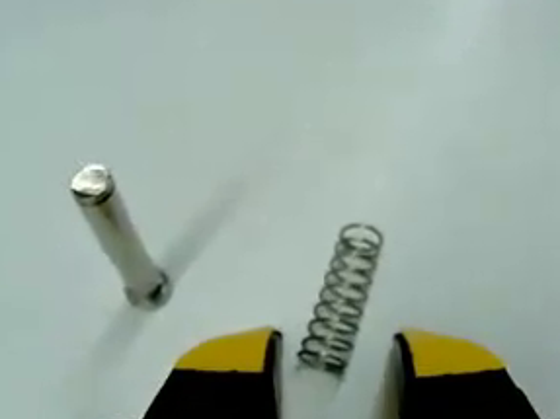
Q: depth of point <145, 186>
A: 6.7 inches
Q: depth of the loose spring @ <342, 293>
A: 5.4 inches
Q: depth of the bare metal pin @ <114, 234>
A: 4.2 inches
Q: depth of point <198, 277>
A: 5.7 inches
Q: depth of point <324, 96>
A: 8.2 inches
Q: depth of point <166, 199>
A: 6.5 inches
